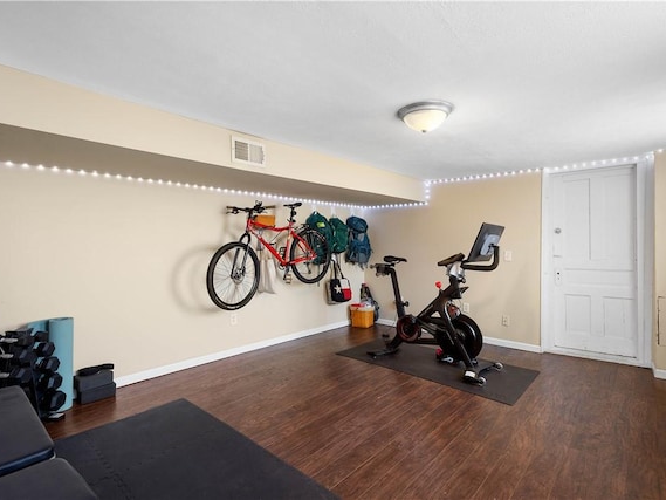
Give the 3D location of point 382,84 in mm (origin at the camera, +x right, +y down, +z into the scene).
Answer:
(314, -1054, 2214)

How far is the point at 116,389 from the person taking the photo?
3266 millimetres

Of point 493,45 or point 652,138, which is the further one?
point 652,138

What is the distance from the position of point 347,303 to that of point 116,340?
11.4 feet

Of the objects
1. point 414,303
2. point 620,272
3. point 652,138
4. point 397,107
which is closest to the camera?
point 397,107

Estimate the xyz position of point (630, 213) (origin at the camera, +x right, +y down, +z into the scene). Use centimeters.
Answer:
(336, -41, 388)

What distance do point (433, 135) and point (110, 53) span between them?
2499mm

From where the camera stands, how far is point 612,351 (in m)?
4.00

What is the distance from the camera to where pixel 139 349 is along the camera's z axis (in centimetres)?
354

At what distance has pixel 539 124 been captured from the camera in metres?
2.88

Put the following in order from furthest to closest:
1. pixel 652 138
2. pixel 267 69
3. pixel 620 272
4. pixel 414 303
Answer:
pixel 414 303 > pixel 620 272 > pixel 652 138 > pixel 267 69

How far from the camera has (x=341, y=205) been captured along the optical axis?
5.85 m

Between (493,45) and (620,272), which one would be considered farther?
(620,272)

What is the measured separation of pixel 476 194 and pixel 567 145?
152 cm

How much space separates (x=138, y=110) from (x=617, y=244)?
4989mm

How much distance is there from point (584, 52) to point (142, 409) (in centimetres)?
391

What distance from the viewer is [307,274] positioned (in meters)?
5.18

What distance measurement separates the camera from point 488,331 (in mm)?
4815

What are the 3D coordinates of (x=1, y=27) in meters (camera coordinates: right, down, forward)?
(-1.58, -1.06, 1.68)

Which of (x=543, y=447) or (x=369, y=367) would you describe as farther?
(x=369, y=367)

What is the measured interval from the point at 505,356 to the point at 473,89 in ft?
10.8

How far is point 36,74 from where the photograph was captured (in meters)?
2.10

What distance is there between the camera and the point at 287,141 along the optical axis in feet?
11.0
